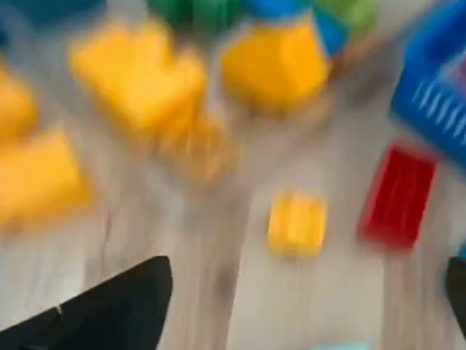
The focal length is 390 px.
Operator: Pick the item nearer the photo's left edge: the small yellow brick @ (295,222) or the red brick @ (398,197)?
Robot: the small yellow brick
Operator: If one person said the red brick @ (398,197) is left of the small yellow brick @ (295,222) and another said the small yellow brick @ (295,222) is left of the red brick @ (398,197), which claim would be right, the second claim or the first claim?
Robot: the second claim
